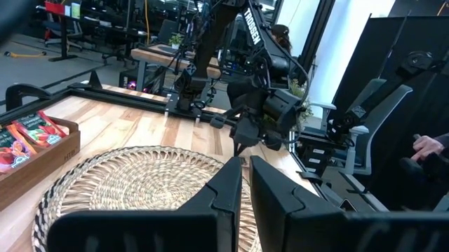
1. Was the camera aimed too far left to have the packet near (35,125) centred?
no
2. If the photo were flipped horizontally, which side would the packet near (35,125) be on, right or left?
right
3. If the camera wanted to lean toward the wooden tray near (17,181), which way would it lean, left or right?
left
